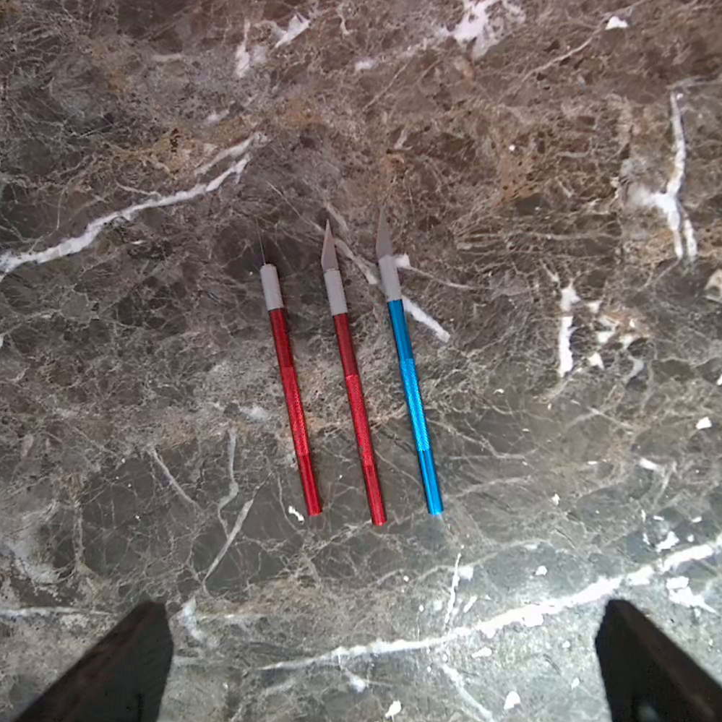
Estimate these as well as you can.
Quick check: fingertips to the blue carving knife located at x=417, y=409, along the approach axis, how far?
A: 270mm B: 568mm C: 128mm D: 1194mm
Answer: C
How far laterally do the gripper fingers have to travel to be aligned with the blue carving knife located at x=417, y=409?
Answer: Right by 17mm
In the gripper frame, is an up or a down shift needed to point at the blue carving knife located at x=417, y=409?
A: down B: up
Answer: A
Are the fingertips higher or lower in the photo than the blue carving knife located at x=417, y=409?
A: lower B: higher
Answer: A
